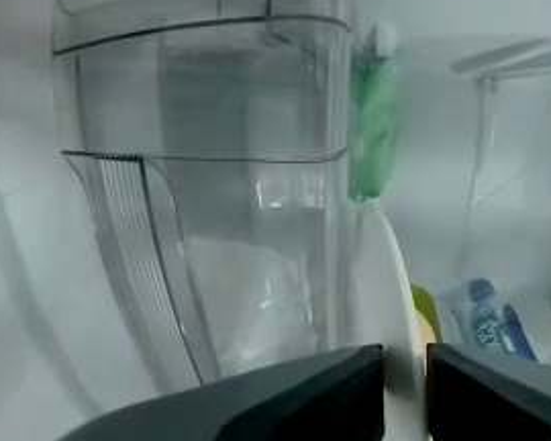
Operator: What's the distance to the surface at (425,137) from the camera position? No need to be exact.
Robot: Approximately 15 inches.
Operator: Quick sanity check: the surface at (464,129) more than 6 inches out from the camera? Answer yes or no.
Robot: yes
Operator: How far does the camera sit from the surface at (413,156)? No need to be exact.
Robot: The depth is 15 inches.
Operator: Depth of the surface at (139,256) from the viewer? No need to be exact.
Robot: Roughly 6 inches.
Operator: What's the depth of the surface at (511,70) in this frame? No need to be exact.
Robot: Looks like 9 inches.
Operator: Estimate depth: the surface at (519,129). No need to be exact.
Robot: Somewhere near 13 inches.
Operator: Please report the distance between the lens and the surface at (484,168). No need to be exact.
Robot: 14 inches, roughly.
